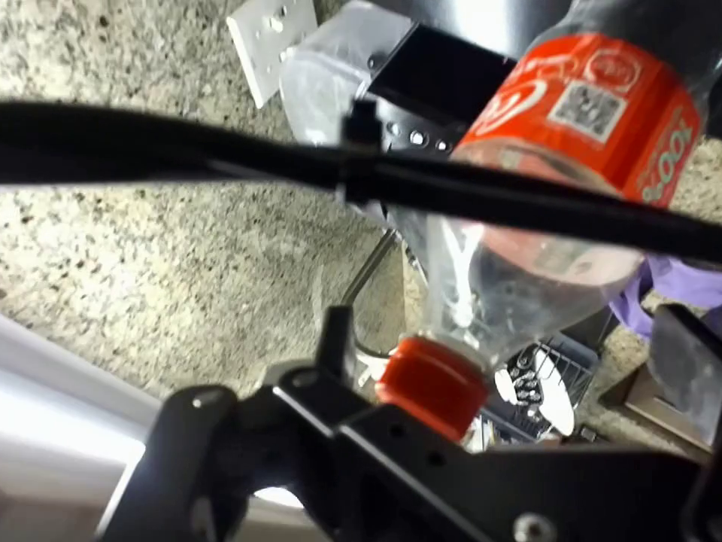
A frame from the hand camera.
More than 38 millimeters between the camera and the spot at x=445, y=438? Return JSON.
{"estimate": true}

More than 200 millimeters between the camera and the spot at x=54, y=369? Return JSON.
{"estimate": true}

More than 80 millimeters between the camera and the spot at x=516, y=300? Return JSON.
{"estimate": true}

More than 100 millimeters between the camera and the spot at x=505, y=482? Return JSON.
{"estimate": false}

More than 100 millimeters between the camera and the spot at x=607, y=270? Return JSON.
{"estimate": true}

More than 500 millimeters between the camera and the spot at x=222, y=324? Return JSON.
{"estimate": true}

